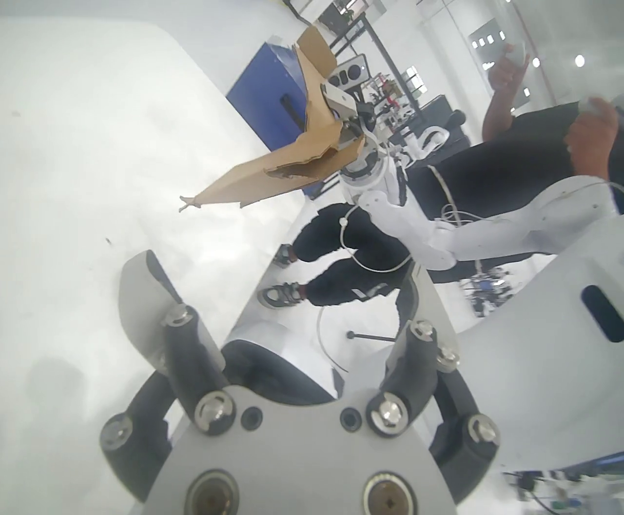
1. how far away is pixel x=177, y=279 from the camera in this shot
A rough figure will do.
34 cm
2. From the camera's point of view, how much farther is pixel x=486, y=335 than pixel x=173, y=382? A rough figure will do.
28 cm
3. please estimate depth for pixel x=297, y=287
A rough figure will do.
131 cm
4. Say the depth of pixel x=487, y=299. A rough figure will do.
507 cm
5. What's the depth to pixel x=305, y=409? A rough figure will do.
6 cm
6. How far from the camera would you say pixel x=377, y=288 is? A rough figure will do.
94 cm
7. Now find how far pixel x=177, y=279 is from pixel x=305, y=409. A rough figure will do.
34 cm
